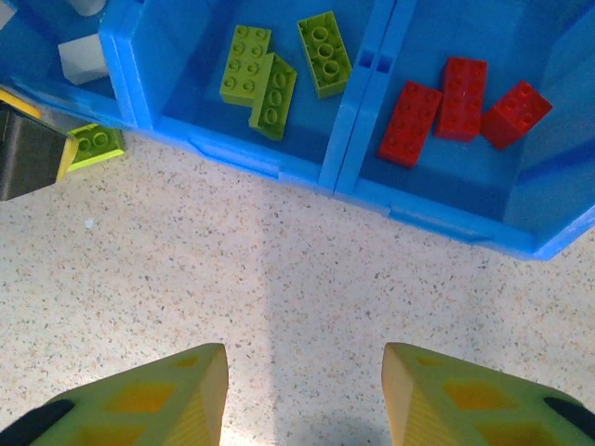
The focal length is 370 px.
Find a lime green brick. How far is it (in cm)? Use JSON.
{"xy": [327, 58], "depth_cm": 29.7}
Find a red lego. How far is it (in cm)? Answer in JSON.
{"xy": [410, 125], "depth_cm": 28.9}
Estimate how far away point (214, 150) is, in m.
0.268
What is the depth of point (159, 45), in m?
0.239
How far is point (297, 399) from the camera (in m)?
0.293
